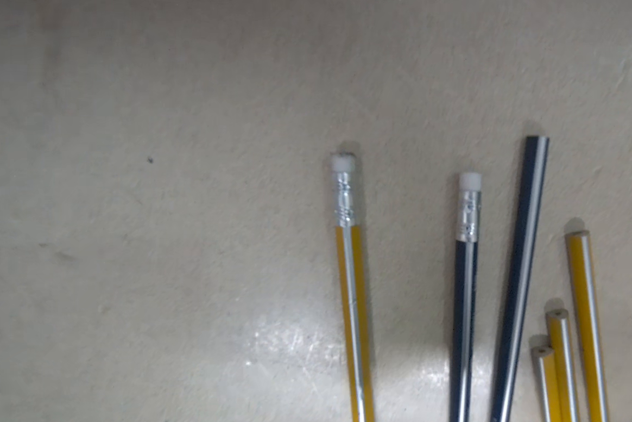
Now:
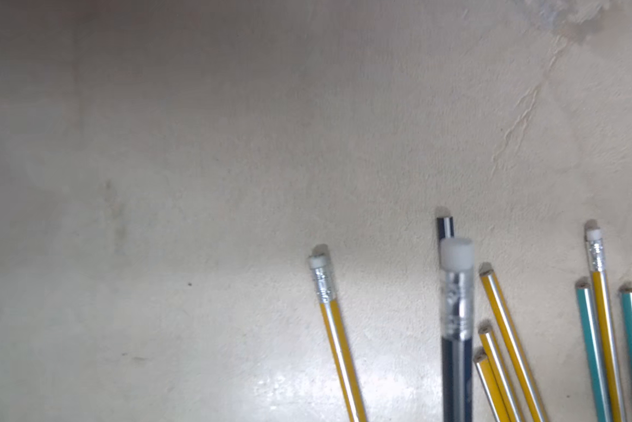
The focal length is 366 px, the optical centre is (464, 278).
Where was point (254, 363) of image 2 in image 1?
[231, 296]
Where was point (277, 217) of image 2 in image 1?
[293, 83]
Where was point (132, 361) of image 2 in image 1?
[54, 258]
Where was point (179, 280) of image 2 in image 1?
[135, 150]
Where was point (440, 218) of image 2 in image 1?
[532, 137]
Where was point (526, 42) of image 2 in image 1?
out of view
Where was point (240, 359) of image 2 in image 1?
[210, 287]
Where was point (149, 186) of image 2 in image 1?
out of view
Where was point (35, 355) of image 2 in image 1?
out of view
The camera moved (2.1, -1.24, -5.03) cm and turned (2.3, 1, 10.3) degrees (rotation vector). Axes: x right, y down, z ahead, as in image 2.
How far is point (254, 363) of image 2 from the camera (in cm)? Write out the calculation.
In image 1: (231, 296)
Lens distortion: small
With the camera's turn undone = (231, 296) rotated by (-2.3, -1, -10.3) degrees = (229, 354)
Parallax in x = 229 - 254 = -25 px
Pixels from centre = 229 - 464 = -235 px
Depth = (focal length × move right - pixels from centre × move ahead) / parallax = (366 × 2.1 - (-235) × (-5.03)) / (-25) = (768.6 - 1182.05) / (-25) = -413.45 / (-25) = 16.5 cm
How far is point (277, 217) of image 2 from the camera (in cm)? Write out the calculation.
In image 1: (293, 83)
Lens distortion: small, but non-square pixels can throw off triangulation
Estimated depth ≈ 14.9 cm
